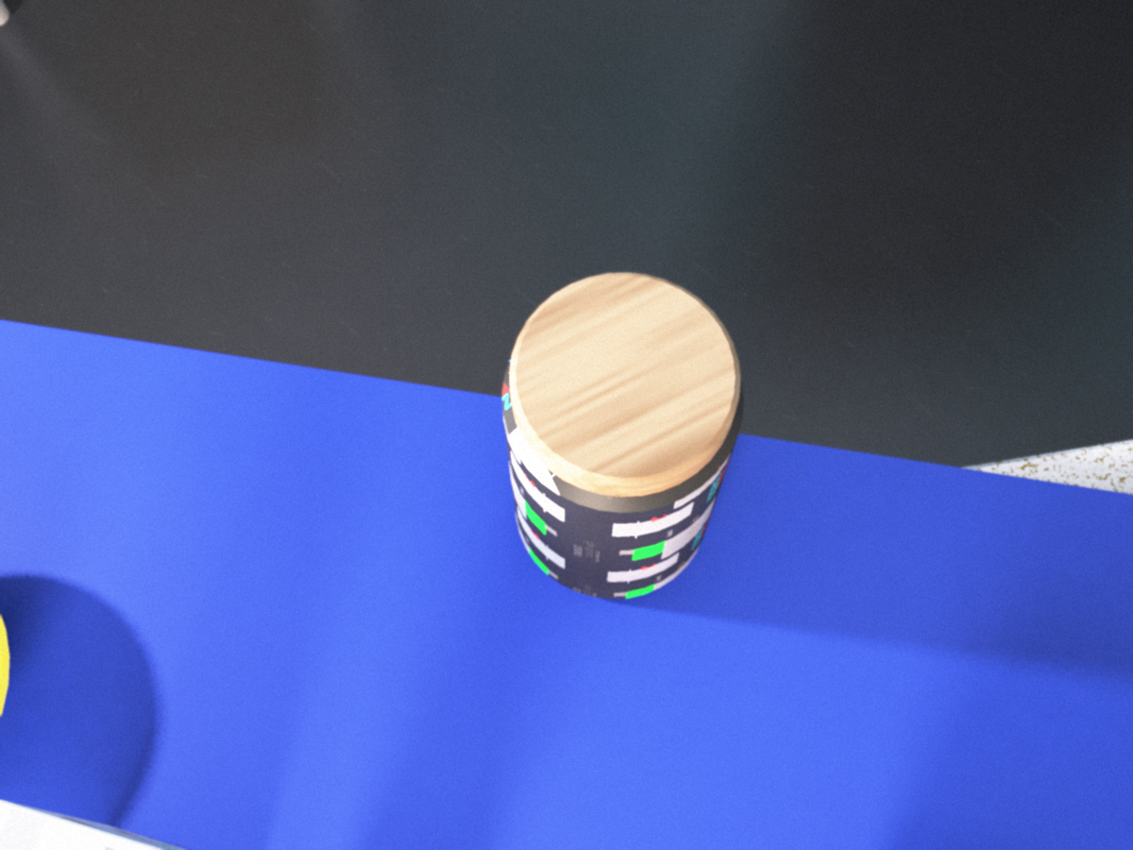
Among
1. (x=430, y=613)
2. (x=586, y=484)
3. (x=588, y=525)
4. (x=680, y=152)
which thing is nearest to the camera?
(x=586, y=484)

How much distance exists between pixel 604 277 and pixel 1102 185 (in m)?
1.189

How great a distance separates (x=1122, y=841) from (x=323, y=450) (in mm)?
358

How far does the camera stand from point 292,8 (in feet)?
5.099

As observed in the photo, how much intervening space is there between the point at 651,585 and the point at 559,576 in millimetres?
37

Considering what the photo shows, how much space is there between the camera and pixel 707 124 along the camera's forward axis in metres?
1.499

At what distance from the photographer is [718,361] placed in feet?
1.436

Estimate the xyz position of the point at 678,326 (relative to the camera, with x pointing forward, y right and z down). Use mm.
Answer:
(442, 36, -32)

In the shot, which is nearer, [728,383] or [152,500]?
[728,383]

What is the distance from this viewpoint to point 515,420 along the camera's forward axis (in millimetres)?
443

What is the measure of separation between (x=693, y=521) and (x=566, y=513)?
0.053 metres

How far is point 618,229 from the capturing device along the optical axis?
4.767 feet

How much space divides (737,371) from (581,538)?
3.41 inches

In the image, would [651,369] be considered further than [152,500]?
No

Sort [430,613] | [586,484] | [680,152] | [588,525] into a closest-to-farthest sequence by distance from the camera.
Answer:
[586,484] < [588,525] < [430,613] < [680,152]

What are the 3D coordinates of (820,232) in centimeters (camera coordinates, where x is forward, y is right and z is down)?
(145.1, 27.1, -20.6)

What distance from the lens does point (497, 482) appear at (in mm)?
578

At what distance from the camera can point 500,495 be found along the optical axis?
1.890ft

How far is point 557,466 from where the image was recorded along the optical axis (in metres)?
0.429

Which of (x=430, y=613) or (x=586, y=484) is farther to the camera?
(x=430, y=613)

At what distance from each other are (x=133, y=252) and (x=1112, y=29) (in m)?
1.120

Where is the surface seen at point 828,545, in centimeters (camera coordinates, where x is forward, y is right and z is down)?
(56.8, 11.0, 5.0)

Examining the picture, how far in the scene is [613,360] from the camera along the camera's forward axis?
0.438 metres
